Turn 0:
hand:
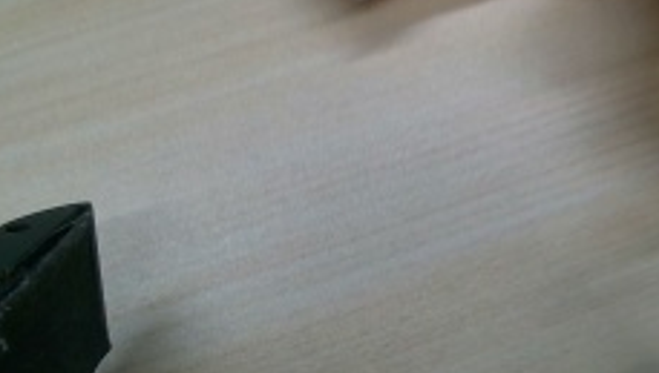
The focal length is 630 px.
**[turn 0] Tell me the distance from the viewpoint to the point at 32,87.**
126 millimeters.

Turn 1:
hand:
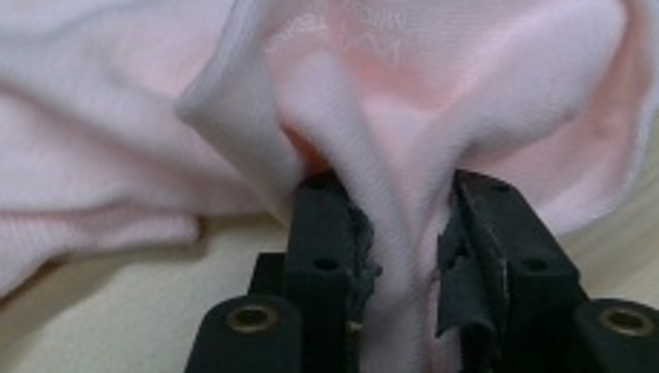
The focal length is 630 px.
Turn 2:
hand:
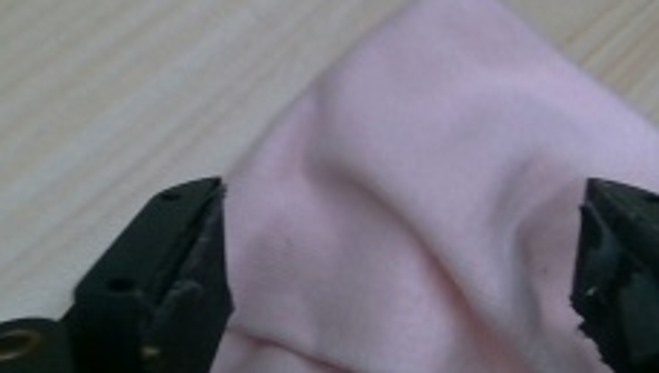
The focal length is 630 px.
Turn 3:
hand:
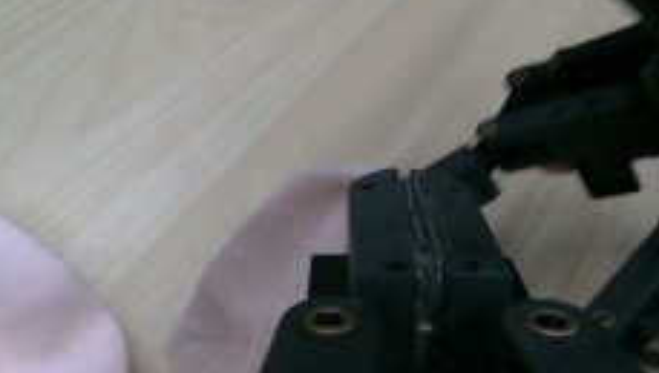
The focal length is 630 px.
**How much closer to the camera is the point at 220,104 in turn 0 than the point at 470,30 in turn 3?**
208 millimeters.

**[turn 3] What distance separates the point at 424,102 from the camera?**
296 millimeters.

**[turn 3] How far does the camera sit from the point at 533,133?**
194 millimeters.

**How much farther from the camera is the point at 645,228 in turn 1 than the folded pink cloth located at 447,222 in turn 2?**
31 millimeters.

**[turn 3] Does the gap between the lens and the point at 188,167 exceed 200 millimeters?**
Yes.

